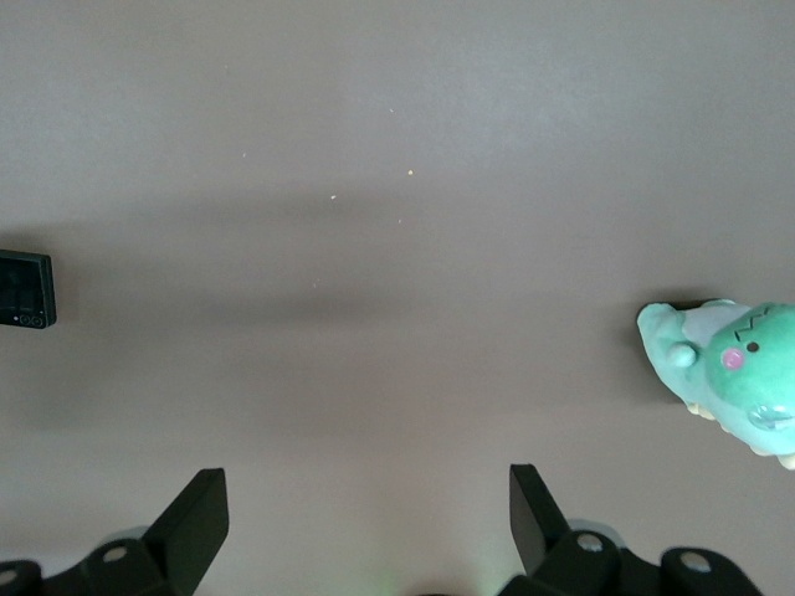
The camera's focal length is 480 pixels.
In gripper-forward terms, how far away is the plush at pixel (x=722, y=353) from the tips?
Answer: 22.3 cm.
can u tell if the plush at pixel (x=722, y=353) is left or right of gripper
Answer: Right.
